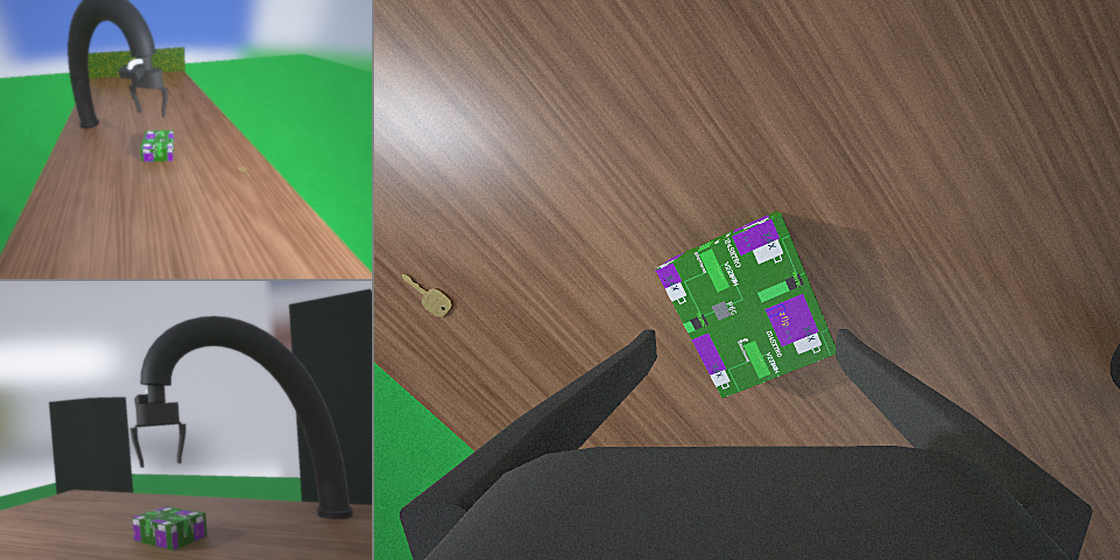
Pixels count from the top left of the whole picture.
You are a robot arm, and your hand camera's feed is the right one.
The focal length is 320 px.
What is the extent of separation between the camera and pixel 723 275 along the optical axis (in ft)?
0.90

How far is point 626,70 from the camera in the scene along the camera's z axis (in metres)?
0.29

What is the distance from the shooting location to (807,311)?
0.28 metres

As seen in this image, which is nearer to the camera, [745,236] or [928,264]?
[745,236]

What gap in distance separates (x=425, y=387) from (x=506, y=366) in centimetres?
10.2

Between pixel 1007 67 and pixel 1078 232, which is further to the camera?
pixel 1078 232

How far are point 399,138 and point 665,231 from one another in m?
0.26

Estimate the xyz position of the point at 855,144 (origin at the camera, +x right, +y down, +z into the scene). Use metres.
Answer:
(0.102, -0.127, 0.303)

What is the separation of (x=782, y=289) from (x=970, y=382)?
0.847 feet

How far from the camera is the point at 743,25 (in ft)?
0.92

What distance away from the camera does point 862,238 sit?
32.4 cm

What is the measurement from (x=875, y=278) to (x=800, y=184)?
0.12m

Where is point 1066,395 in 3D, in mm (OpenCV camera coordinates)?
(359, 131, 364)

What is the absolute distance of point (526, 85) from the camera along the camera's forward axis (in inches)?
11.57

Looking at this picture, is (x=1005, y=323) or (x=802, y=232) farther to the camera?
(x=1005, y=323)

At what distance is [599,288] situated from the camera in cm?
33.9

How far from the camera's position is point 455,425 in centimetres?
38.1
